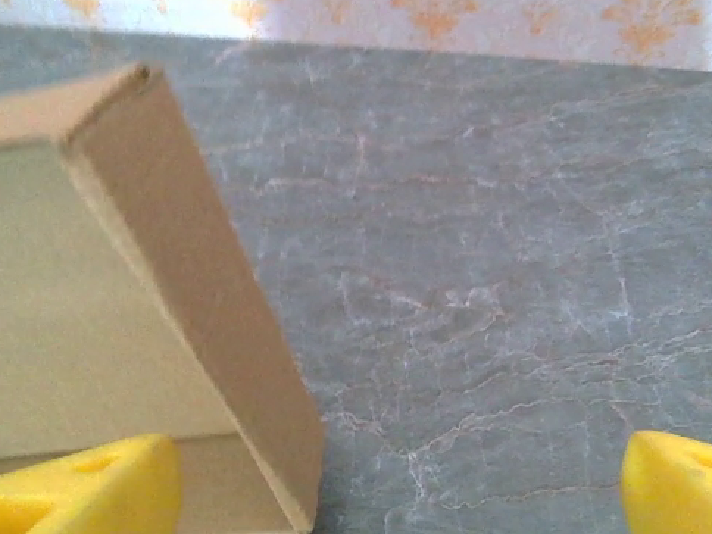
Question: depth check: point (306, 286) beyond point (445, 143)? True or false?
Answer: false

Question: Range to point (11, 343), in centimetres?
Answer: 19.9 centimeters

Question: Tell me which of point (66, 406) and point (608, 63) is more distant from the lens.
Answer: point (608, 63)

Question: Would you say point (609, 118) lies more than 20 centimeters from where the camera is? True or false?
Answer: true

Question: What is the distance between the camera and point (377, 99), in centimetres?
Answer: 38.6 centimeters

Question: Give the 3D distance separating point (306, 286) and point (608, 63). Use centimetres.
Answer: 26.7 centimeters

